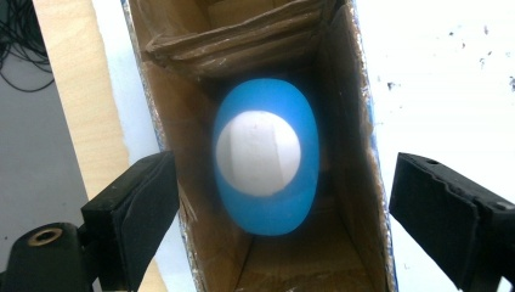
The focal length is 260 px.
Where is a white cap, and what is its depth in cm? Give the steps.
Pixel: (265, 156)
Opposite edges: (228, 124), (288, 183)
Apparent span = √((288 − 228)² + (183 − 124)²) = 84 px
Physical span ≈ 3.2 cm
Distance = focal length × physical span / apparent span = 260 × 3.2 / 84 = 9.9 cm
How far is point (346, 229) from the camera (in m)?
0.222
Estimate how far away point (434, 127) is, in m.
0.272
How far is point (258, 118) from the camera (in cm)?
9.0
